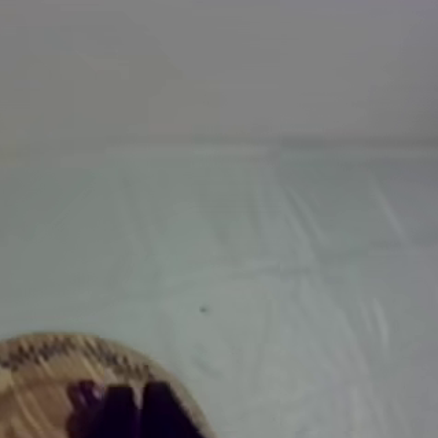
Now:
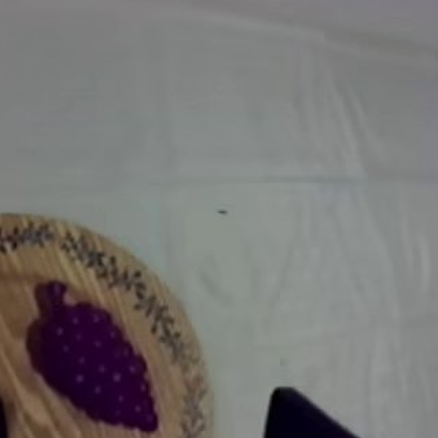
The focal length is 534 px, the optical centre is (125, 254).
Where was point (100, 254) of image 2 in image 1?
[115, 356]
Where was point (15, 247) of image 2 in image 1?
[47, 359]
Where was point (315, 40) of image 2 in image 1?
[259, 153]
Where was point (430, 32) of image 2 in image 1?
[356, 124]
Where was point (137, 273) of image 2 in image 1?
[146, 366]
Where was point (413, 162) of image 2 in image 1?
[358, 239]
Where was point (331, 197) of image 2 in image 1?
[292, 282]
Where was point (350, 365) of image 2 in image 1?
[332, 412]
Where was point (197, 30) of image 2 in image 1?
[161, 163]
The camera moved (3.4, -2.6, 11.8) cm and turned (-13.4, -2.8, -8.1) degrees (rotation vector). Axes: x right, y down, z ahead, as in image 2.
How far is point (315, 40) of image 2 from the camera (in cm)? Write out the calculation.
Same point in image 1: (259, 153)
Lens distortion: too large to triangulate
Depth ≈ 64.7 cm
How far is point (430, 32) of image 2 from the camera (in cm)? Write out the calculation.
Same point in image 1: (356, 124)
Lens distortion: too large to triangulate
Depth ≈ 64.1 cm
